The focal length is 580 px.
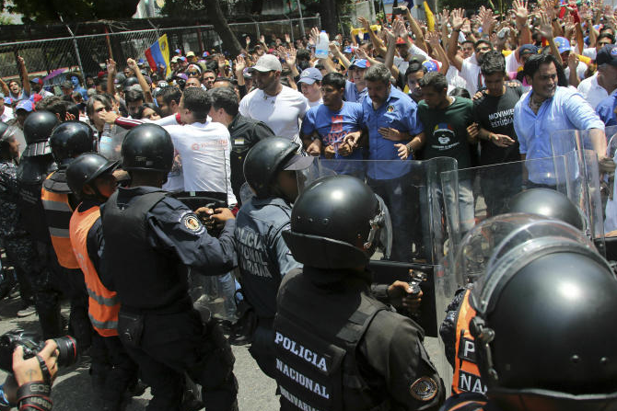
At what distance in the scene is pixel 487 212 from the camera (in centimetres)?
322

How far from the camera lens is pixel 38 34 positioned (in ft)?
50.5

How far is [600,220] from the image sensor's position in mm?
2913

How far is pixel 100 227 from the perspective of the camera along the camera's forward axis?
12.2 feet

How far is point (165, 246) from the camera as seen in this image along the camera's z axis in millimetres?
3154

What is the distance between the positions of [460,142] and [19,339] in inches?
165

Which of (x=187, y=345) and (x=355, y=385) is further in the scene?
(x=187, y=345)

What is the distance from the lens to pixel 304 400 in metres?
2.16

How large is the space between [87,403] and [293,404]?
9.87ft

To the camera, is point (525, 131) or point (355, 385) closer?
point (355, 385)

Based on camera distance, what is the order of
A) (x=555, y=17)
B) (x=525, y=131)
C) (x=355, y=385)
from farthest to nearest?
(x=555, y=17), (x=525, y=131), (x=355, y=385)

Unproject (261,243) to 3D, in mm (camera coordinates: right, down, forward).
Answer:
(-244, 199, 3043)

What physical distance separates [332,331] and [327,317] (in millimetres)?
61

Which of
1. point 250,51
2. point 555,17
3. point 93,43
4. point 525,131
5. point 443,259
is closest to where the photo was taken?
point 443,259

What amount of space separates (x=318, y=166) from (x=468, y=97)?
10.3ft

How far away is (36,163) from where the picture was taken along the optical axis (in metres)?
5.29

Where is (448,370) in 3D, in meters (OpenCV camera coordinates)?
(0.70, 0.83, 2.87)

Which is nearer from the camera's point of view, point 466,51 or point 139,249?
point 139,249

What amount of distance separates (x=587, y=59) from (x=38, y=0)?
20.6m

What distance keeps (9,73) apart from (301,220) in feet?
43.6

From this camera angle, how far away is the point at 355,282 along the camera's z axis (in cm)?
215

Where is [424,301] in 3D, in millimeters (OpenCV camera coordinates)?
(552, 457, 2742)

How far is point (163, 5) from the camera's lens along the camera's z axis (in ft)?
113
